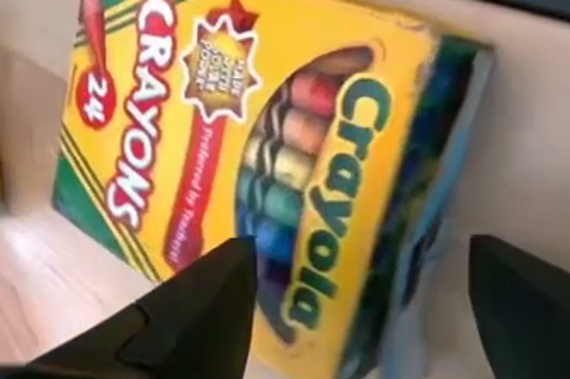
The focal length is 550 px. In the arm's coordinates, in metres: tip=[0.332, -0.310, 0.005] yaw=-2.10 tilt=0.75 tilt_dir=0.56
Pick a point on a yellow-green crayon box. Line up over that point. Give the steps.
Yellow-green crayon box: pixel (261, 172)
Going straight down, the gripper lands at: (366, 264)
Gap right in the image: about -0.014 m
Gap up in the image: about 0.018 m
Image right, in the arm's axes = (cos(yaw), sin(yaw)) = (cos(-2.10), sin(-2.10)) = (-0.505, -0.863)
Image up, in the arm's axes = (-sin(yaw), cos(yaw)) = (0.863, -0.505)
Move = gap right * image right + gap up * image up = -0.014 * (-0.505, -0.863) + 0.018 * (0.863, -0.505) = (0.023, 0.003) m
Goal = tip + move = (0.332, -0.310) + (0.023, 0.003) = (0.355, -0.307) m
Length of the move = sqrt(0.023^2 + 0.003^2) = 0.023 m
Already lined up (within 0.02 m)? 0.023 >= 0.02, so no
